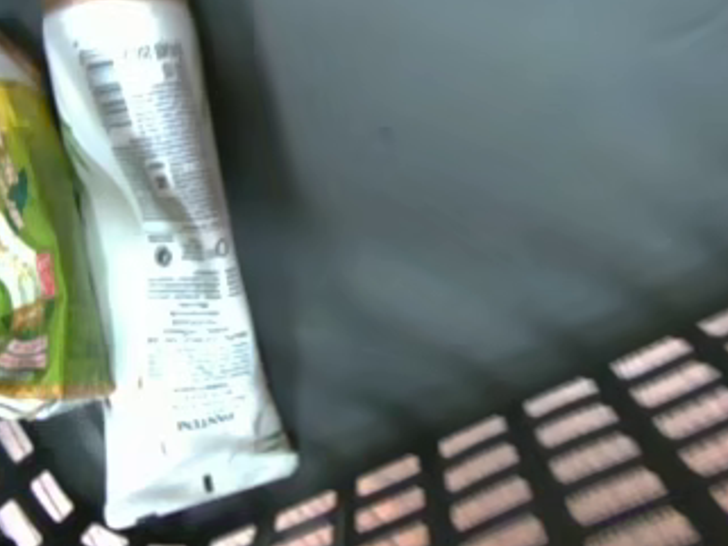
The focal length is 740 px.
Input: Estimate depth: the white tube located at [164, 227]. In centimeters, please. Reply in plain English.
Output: It's roughly 26.0 cm from the lens.
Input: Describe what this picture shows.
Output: A white tube with printed text lies beside a green and yellow package on a dark surface, with a slotted grid pattern along the bottom.
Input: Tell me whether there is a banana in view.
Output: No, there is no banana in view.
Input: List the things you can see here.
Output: A white printed tube, a green and yellow package, a dark grey surface and a dark slotted grid.
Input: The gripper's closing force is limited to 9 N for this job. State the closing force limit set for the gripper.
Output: The gripper's closing force limit is 9 N.
